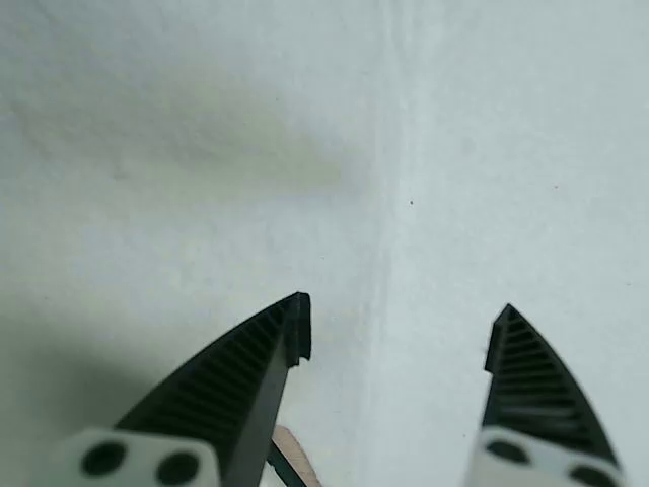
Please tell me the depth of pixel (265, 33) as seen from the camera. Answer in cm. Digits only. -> 16.0
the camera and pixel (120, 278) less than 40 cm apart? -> Yes
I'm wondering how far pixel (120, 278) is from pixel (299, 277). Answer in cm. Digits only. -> 7.3
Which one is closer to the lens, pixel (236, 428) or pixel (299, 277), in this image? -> pixel (236, 428)
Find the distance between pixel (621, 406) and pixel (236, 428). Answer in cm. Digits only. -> 19.7
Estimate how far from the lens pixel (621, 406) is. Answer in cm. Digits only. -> 20.8
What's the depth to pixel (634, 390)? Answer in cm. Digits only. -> 20.6
